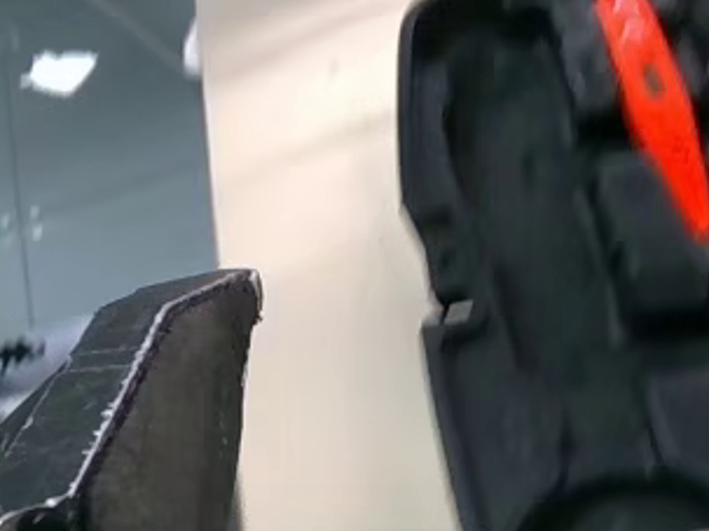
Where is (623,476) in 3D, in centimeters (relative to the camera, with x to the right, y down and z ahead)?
(6.0, 4.7, 20.3)

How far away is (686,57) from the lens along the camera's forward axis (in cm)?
28.4

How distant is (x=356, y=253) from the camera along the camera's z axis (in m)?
0.279

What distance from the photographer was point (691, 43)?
0.946 ft

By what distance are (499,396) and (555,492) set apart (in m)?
0.026

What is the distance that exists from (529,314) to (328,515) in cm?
7.4

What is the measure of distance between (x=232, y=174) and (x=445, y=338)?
0.117m

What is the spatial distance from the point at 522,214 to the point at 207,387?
195 millimetres

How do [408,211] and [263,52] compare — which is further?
[263,52]

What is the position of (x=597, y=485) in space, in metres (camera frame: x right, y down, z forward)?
(0.054, 0.049, 0.202)

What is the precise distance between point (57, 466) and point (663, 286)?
19.1 cm

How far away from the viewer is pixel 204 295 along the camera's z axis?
0.294ft

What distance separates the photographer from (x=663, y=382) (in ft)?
0.691

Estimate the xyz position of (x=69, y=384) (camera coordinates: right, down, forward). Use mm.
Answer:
(-20, 8, 70)

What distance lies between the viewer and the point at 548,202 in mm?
270

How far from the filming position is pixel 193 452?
0.080 metres

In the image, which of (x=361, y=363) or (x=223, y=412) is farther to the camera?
(x=361, y=363)

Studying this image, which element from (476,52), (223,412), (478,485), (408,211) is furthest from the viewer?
(476,52)

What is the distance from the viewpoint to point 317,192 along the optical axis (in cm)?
29.8

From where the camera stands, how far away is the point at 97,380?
2.75 inches

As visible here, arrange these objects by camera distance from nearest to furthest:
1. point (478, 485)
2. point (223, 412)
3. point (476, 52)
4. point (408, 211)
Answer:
point (223, 412) → point (478, 485) → point (408, 211) → point (476, 52)

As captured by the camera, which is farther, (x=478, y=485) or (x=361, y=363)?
(x=361, y=363)

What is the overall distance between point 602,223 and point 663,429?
0.066 m
